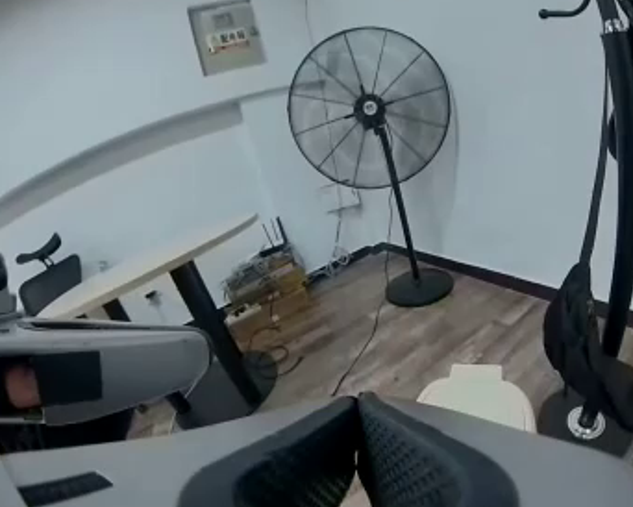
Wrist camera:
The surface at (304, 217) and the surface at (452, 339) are 1.46 m apart.
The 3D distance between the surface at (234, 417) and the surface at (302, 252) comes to 1.37 m.
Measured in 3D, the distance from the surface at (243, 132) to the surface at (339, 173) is 1.01 m.
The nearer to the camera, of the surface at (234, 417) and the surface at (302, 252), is the surface at (234, 417).
